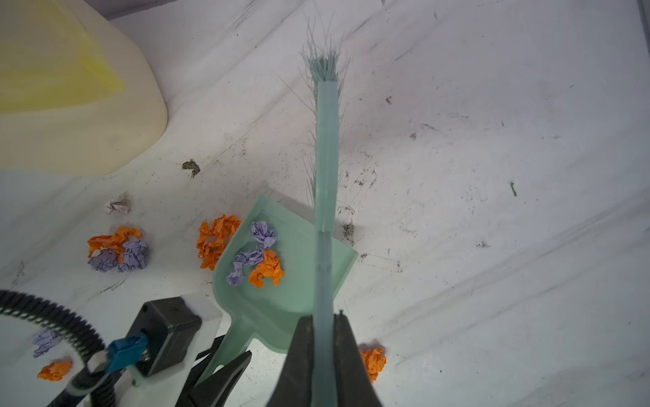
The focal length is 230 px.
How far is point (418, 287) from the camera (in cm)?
27.5
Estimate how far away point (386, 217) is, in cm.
29.0
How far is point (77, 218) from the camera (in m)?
0.384
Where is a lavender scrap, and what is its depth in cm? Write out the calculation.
Pixel: (262, 232)
Opposite edges: (252, 222), (273, 244)
Size in the image = sqrt((273 - 252)^2 + (244 - 222)^2) = 30 px
Actual size: about 3.8 cm
Distance from the camera = focal length * actual size / size in the image = 230 * 3.8 / 30 = 29.1 cm
